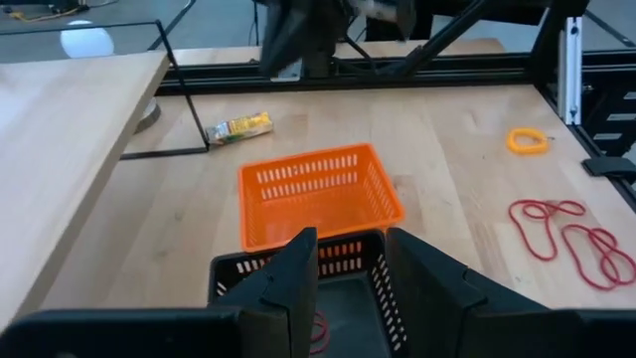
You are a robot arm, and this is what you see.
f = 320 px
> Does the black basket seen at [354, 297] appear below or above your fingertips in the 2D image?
below
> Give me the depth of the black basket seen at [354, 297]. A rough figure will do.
30 centimetres
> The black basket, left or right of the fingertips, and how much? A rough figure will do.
right 2 centimetres
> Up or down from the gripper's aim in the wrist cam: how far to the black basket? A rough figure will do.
down 15 centimetres
